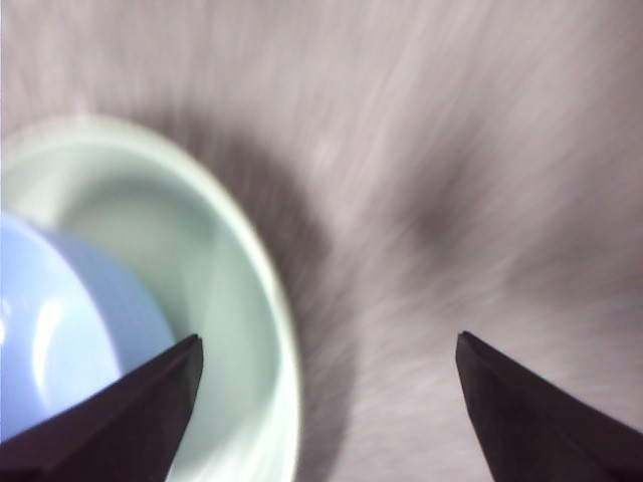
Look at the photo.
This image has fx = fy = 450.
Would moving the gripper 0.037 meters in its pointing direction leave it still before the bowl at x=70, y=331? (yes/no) Yes
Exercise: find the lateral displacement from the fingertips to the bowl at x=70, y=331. That's 0.114 meters to the left.
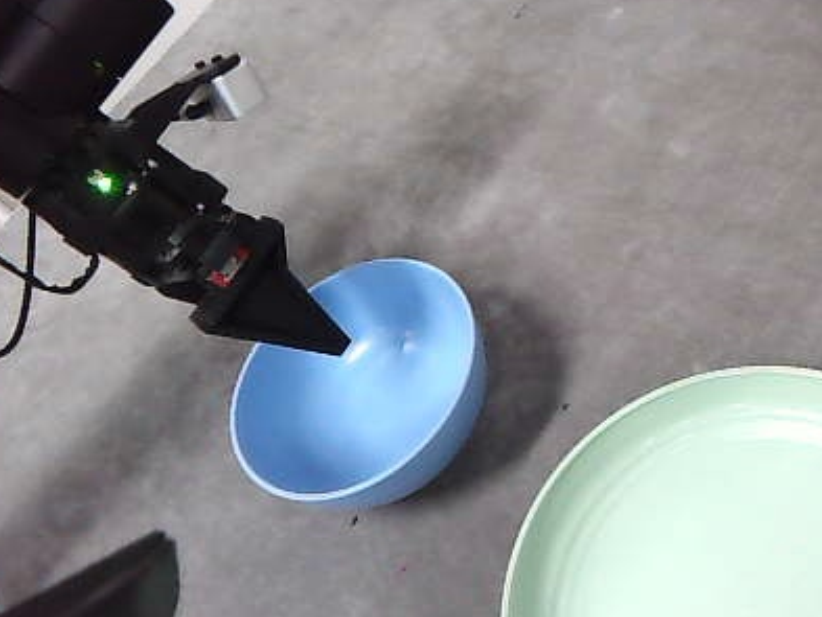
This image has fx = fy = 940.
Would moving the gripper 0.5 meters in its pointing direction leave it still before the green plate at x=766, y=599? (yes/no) No
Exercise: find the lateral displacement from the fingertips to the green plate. That's 0.096 meters to the right.
